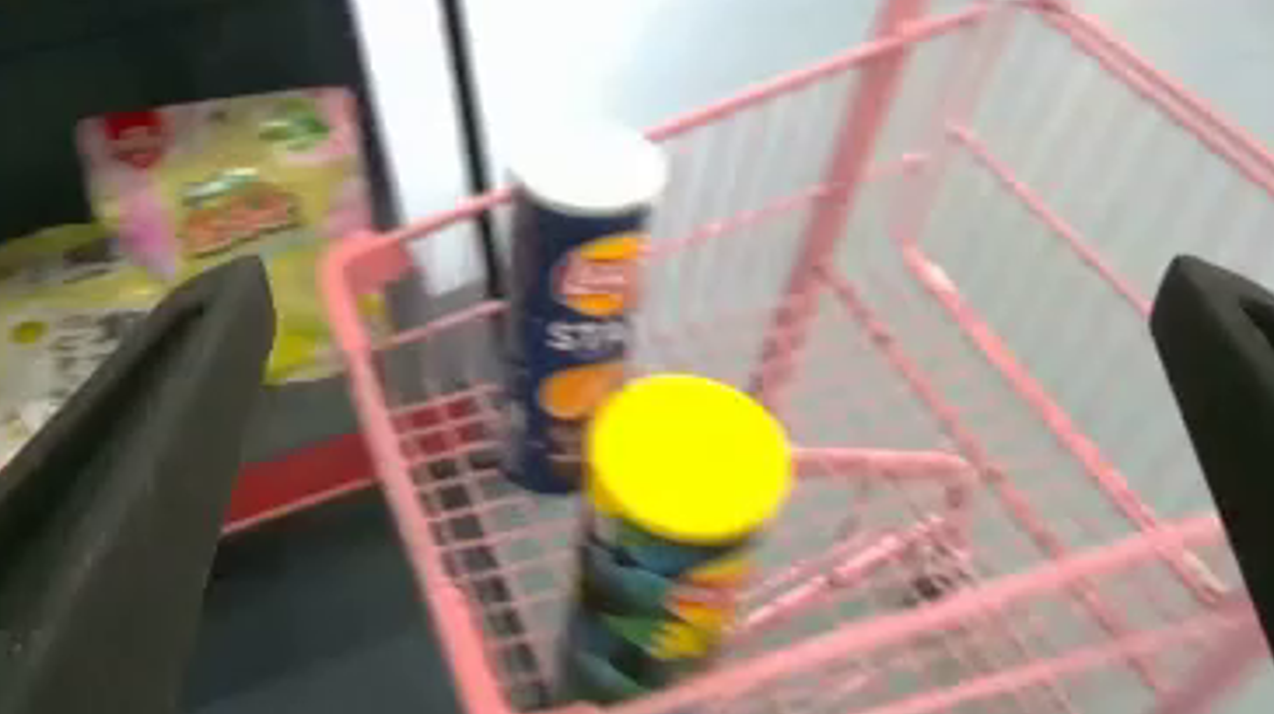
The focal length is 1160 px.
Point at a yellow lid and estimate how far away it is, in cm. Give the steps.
Pixel: (687, 456)
Endpoints: (589, 460), (789, 460)
Size in the image = 789 - 589 = 200 px
Physical size ≈ 6.7 cm
Depth = focal length · physical size / size in the image = 1160 · 6.7 / 200 = 38.9 cm
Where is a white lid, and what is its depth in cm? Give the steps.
Pixel: (589, 173)
Endpoints: (512, 171), (666, 171)
Size in the image = 666 - 512 = 154 px
Physical size ≈ 6.8 cm
Depth = focal length · physical size / size in the image = 1160 · 6.8 / 154 = 51.2 cm
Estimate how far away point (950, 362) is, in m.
1.467
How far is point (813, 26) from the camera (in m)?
2.043
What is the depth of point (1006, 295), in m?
1.547
